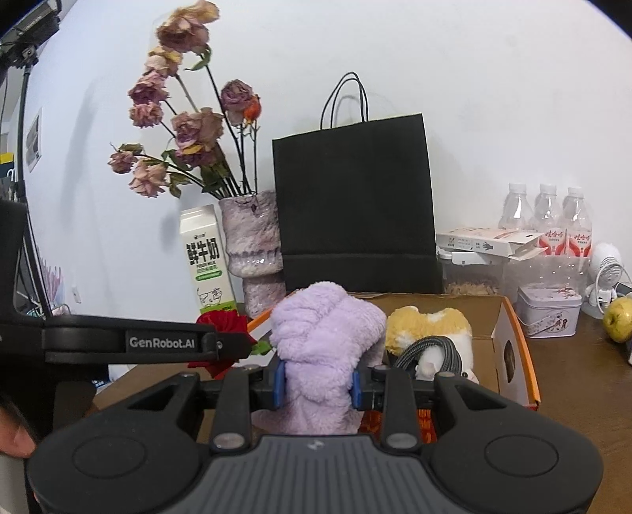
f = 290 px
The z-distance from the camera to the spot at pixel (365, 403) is 0.09 metres.
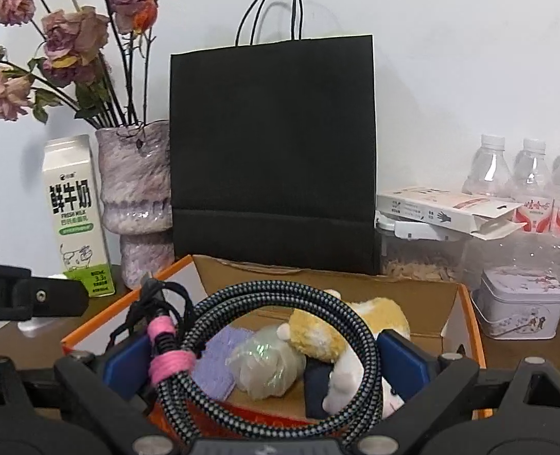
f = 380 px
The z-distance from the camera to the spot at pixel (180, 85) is 0.43 metres.
